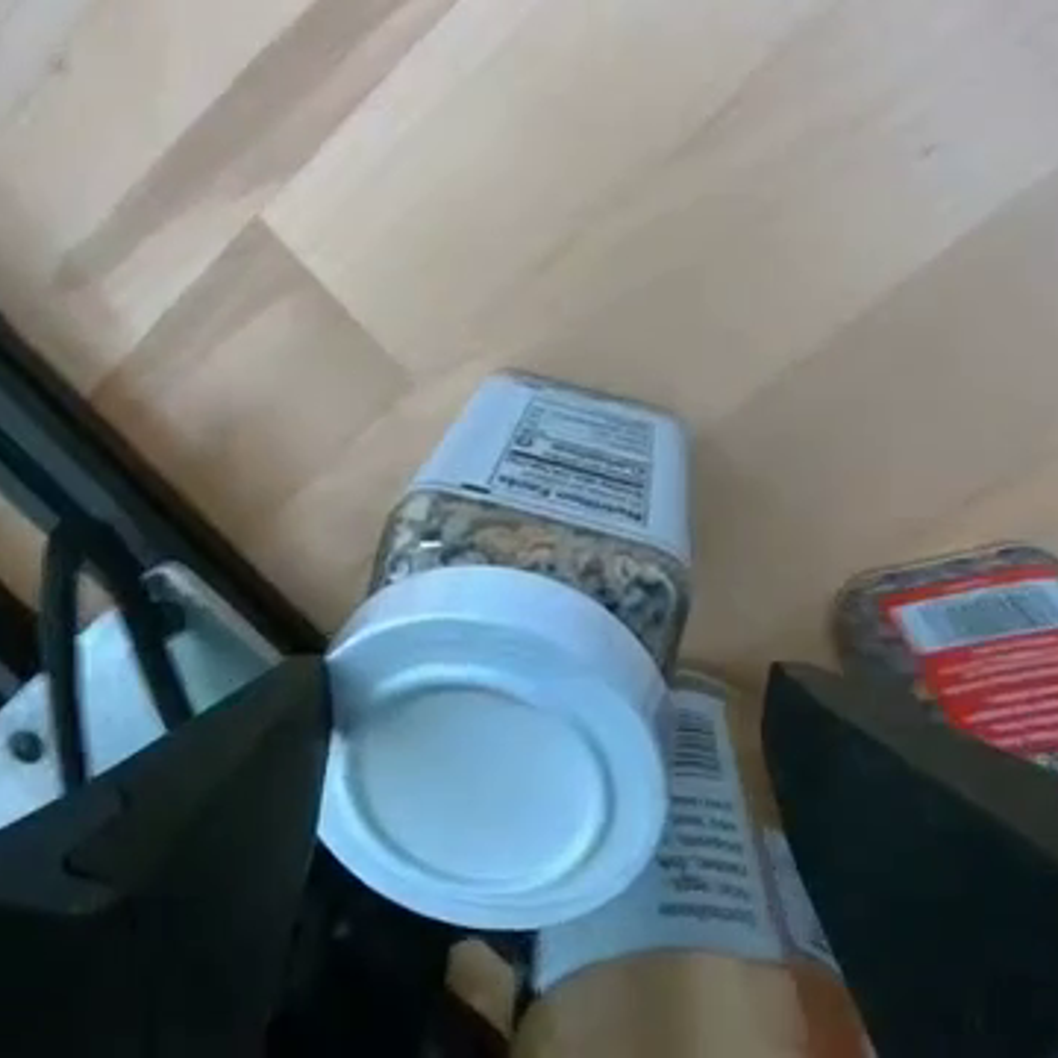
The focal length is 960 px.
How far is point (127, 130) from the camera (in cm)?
19.0
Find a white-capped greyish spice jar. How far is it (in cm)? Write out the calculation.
Location: (509, 692)
Opposite edges: (341, 633), (668, 671)
Apparent size = √((668 - 341)² + (671 - 633)²) = 329 px
Real size ≈ 3.8 cm
Distance = focal length · real size / apparent size = 960 · 3.8 / 329 = 11.1 cm
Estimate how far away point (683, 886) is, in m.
0.15
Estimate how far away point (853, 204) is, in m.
0.18
